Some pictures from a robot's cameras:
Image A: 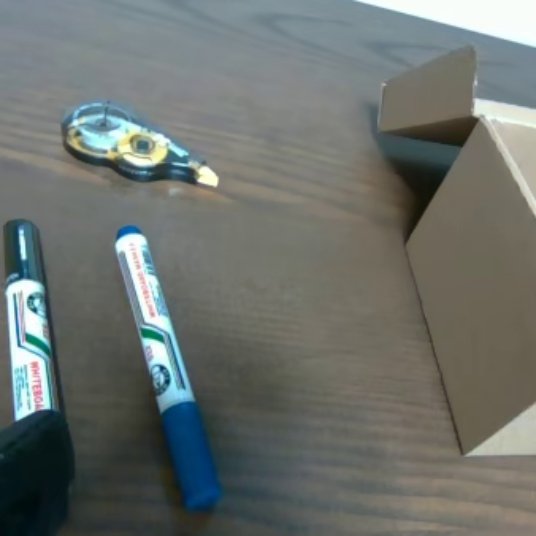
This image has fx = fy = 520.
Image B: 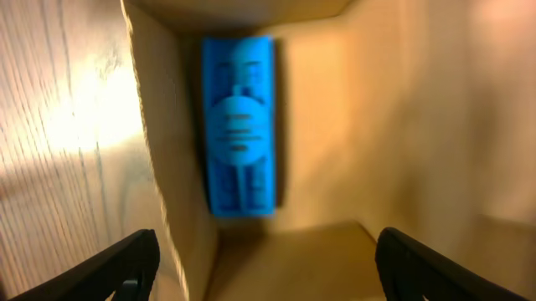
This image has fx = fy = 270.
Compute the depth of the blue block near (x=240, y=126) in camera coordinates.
20.7 cm
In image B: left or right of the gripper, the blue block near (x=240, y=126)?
Left
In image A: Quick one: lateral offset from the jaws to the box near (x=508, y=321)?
8.6 cm right
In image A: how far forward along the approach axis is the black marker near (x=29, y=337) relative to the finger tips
10.2 cm
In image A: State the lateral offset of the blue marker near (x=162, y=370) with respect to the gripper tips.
5.9 cm left
